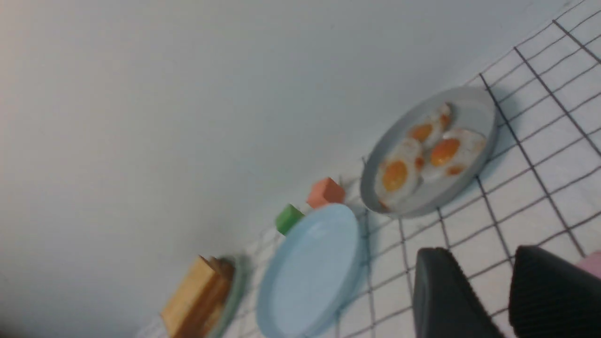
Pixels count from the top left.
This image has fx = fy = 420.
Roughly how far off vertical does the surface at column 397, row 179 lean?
72 deg
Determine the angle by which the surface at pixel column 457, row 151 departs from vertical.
83 deg
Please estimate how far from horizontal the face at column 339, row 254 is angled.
1 deg
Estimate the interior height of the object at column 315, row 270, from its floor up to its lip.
1.6 centimetres
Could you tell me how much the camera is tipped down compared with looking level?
20 deg
